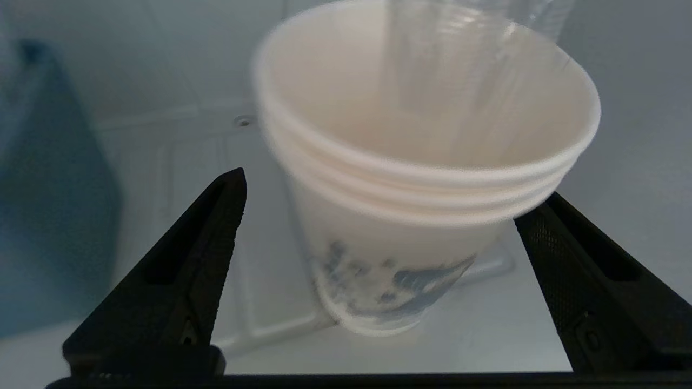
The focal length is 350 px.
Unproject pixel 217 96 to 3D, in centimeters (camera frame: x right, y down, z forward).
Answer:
(-8.6, -6.4, 23.3)

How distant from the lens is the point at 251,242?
0.182 metres

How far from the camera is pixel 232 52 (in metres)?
0.215

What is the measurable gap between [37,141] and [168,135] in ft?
0.324

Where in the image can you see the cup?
(411, 227)

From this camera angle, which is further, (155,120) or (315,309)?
(155,120)

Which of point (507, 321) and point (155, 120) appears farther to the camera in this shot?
point (155, 120)

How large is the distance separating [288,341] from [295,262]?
1.50 inches

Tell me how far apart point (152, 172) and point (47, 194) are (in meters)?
0.079

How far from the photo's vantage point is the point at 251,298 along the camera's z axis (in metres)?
0.162

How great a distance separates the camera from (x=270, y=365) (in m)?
0.148

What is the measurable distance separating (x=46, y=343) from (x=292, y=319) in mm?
100

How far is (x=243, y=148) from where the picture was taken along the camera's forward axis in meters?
0.223

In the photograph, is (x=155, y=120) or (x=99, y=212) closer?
(x=99, y=212)

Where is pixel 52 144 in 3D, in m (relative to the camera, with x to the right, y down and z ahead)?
(-0.116, -0.019, 0.138)

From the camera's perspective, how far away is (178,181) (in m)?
0.205

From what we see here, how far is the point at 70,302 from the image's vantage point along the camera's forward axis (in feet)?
0.473

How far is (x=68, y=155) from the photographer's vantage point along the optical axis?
149 mm
